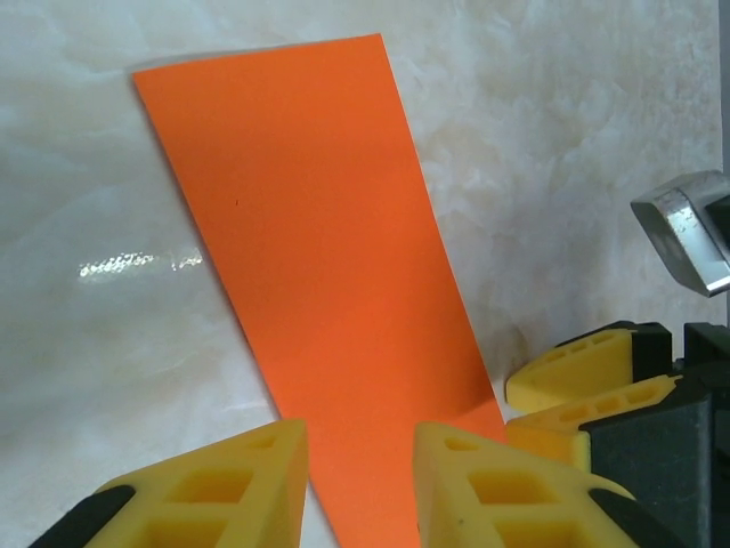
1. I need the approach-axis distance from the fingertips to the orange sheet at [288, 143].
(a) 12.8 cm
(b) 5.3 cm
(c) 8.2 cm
(c) 8.2 cm
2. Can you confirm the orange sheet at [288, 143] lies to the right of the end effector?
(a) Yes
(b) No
(b) No
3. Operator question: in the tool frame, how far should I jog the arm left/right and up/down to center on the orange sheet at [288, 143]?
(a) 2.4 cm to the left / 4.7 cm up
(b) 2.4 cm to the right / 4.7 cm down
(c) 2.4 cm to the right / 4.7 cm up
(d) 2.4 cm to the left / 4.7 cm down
(a) 2.4 cm to the left / 4.7 cm up
